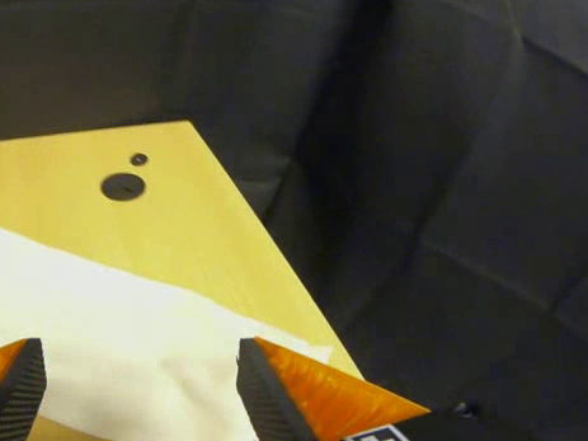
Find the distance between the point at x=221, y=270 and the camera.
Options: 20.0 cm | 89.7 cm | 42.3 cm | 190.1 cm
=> 42.3 cm
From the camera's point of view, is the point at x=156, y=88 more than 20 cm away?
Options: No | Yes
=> Yes
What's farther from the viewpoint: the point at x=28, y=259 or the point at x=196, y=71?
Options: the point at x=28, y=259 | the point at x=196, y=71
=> the point at x=196, y=71
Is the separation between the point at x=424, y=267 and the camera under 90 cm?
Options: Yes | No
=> Yes
